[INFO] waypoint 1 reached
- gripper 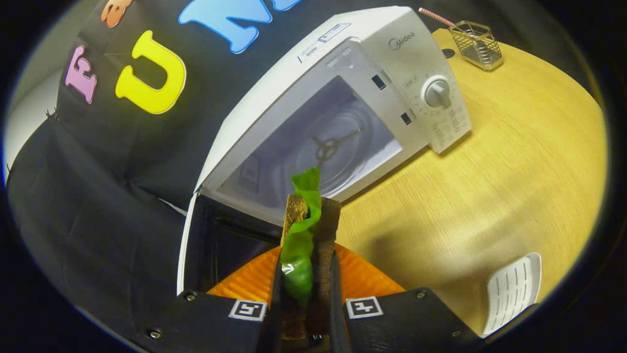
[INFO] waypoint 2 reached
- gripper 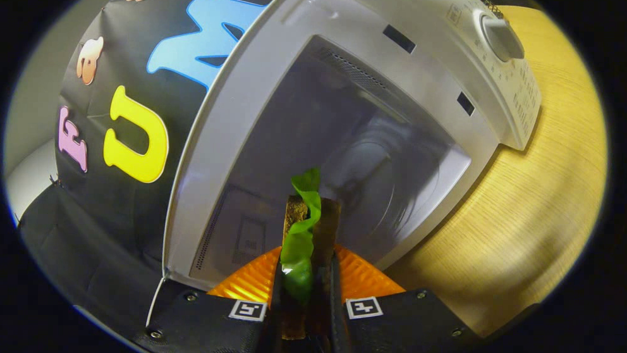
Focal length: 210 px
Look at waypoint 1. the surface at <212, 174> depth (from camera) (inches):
10.4
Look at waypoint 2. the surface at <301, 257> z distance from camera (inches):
4.3
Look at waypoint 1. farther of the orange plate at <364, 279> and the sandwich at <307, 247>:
sandwich
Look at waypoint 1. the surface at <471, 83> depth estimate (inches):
11.2
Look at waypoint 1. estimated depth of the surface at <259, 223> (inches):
12.8
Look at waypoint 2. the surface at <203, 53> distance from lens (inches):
15.0
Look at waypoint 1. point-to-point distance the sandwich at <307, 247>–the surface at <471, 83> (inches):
17.7
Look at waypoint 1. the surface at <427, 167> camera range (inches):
11.8
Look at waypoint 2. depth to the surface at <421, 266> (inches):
7.3
